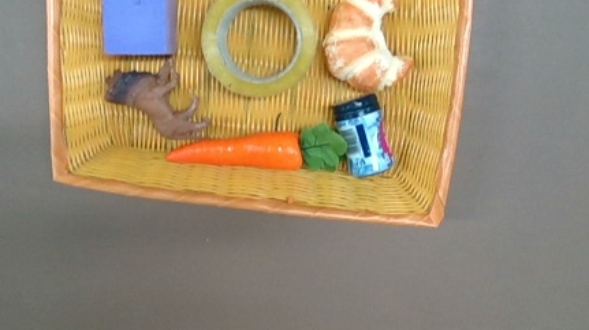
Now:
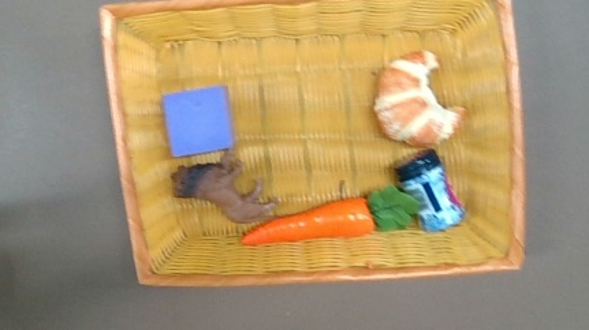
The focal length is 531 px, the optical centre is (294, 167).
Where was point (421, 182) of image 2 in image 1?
[355, 123]
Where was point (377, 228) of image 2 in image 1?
[305, 165]
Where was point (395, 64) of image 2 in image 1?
[351, 0]
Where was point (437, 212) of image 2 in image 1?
[366, 156]
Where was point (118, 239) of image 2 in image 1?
[42, 136]
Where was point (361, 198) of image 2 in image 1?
[294, 133]
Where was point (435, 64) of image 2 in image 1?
[391, 7]
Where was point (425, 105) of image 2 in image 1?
[373, 47]
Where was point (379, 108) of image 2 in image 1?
[326, 42]
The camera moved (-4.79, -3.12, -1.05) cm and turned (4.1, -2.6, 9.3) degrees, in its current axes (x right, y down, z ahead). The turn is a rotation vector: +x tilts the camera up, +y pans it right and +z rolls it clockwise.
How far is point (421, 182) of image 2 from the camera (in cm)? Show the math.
Same point in image 1: (355, 123)
Lens distortion: small
With the camera's turn undone = (355, 123) rotated by (-4.1, 2.6, -9.3) degrees = (374, 150)
Disparity in x = 374 − 421 = -47 px
Pixels from centre = 374 − 294 = 80 px
Depth = (focal length × move right − pixels from centre × move ahead) / disparity = (531 × (-4.79) − 80 × (-1.05)) / (-47) = (-2543.49 − (-84)) / (-47) = -2459.49 / (-47) = 52.3 cm
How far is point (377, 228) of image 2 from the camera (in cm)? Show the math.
Same point in image 1: (305, 165)
Lens distortion: small
With the camera's turn undone = (305, 165) rotated by (-4.1, 2.6, -9.3) degrees = (332, 199)
Disparity in x = 332 − 377 = -45 px
Pixels from centre = 332 − 294 = 38 px
Depth = (focal length × move right − pixels from centre × move ahead) / disparity = (531 × (-4.79) − 38 × (-1.05)) / (-45) = (-2543.49 − (-39.9)) / (-45) = -2503.59 / (-45) = 55.6 cm
